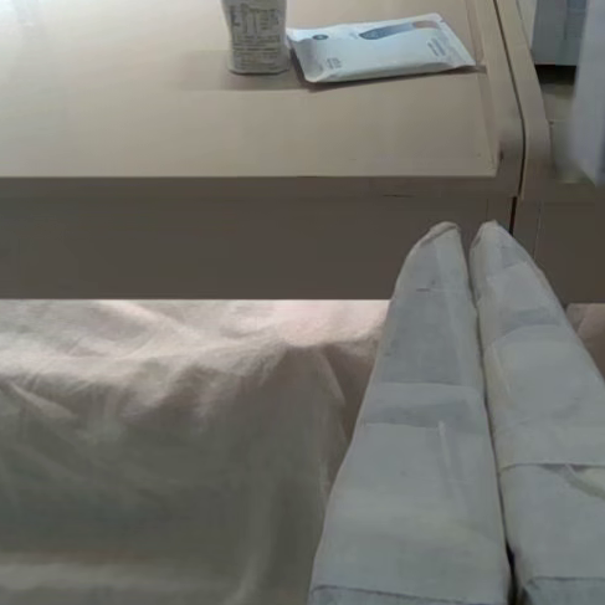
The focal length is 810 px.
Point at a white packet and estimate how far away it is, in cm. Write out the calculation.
Location: (399, 47)
Edge pixels: (297, 57), (460, 40)
Size in pixels = √((460 - 297)² + (57 - 40)²) = 164 px
Actual size ≈ 12.1 cm
Distance from the camera = focal length × actual size / size in pixels = 810 × 12.1 / 164 = 59.8 cm
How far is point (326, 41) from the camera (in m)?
0.598
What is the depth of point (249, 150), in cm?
49.1
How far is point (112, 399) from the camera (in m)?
0.774
